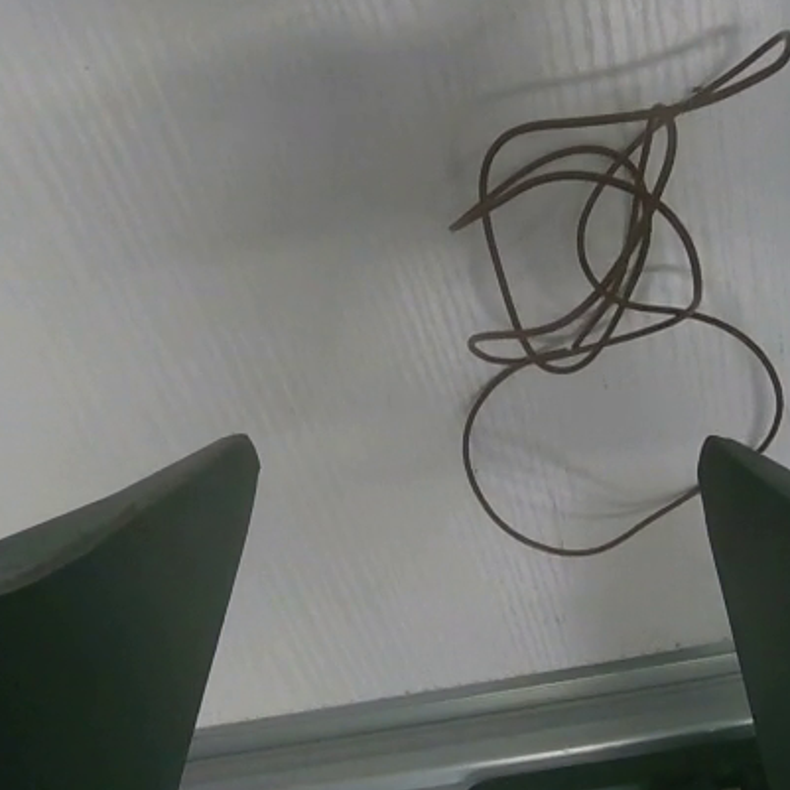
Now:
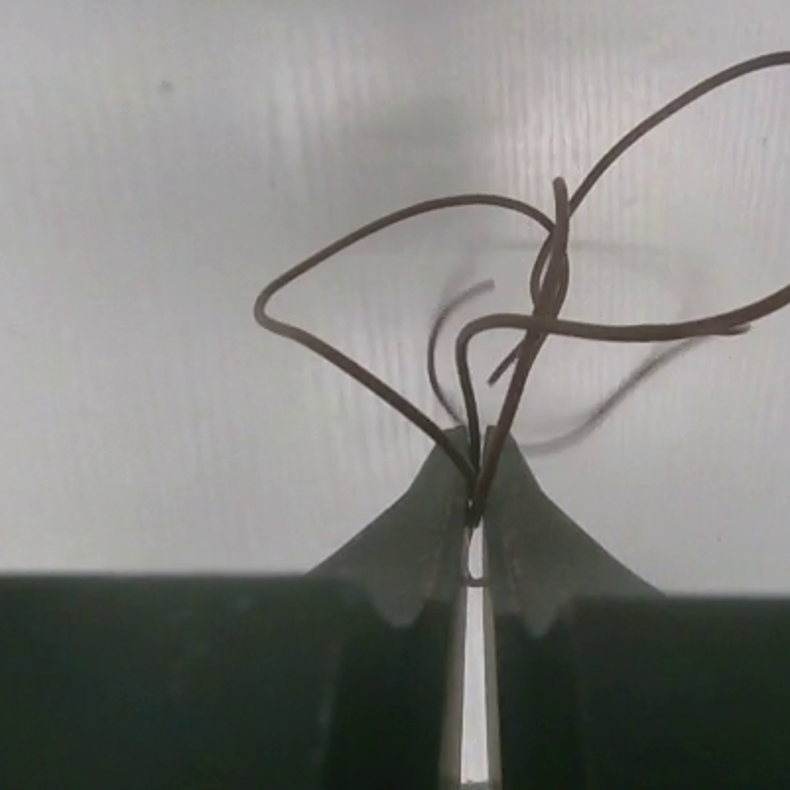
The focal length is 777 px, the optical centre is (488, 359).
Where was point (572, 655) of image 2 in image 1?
on the gripper
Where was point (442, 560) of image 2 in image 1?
on the gripper
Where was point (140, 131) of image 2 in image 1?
out of view
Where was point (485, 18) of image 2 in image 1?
out of view
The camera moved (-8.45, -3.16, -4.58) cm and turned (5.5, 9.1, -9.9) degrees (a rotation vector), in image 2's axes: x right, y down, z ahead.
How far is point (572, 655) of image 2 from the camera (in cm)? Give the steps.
Match in image 1: it moves with the camera, so can't triangulate
Depth by eye ≈ 3.5 cm
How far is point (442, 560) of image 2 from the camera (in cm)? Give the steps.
Match in image 1: it moves with the camera, so can't triangulate
Depth by eye ≈ 8.8 cm
